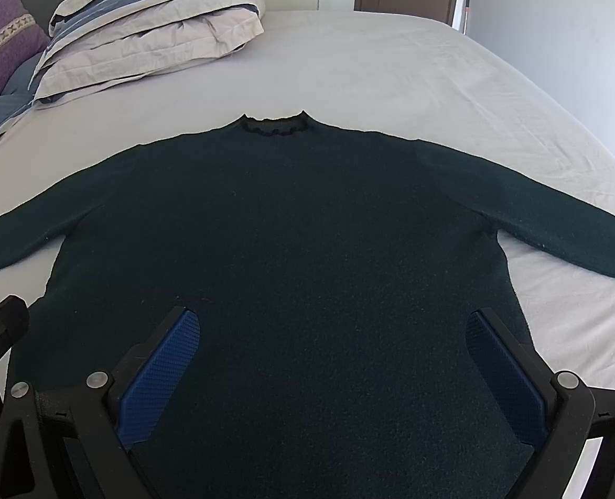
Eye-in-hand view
range the spot at (x=412, y=135) to the spot at (x=160, y=93) (cm):
62.0
the spot at (x=160, y=93) distance from lens (cm):
69.3
camera depth of the spot at (x=256, y=9) (cm):
67.0
the spot at (x=499, y=198) depth from viewpoint (cm):
41.0
